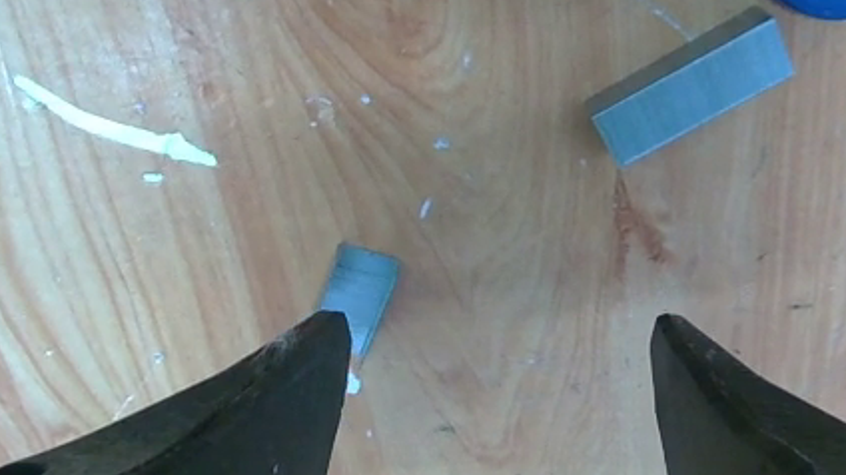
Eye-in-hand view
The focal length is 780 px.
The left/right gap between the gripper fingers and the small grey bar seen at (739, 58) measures 44 millimetres to the right.
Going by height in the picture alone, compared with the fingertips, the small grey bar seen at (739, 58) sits higher.
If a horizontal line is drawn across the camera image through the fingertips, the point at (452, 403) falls below it.
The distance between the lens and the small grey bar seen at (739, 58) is 138 millimetres.
